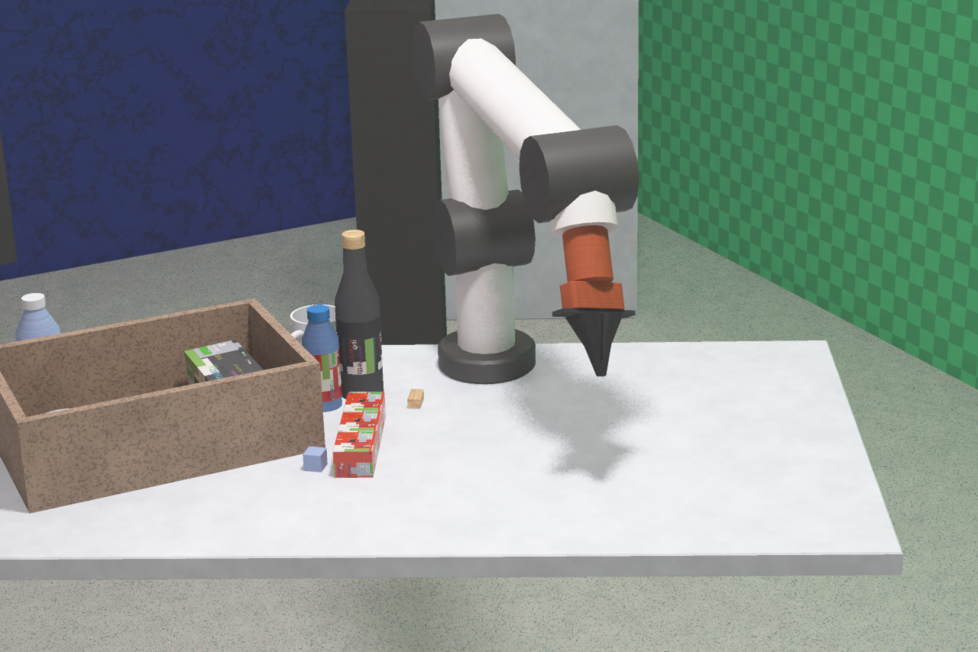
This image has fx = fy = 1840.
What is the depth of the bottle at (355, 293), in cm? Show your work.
Physical span ≈ 22.4 cm
Edges: (352, 230), (361, 391)
Apparent span = √((361 - 352)² + (391 - 230)²) = 161 px
Depth = focal length × physical span / apparent span = 1840 × 22.4 / 161 = 256.0 cm
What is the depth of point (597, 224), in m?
2.186
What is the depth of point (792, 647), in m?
3.663
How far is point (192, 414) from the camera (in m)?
2.273
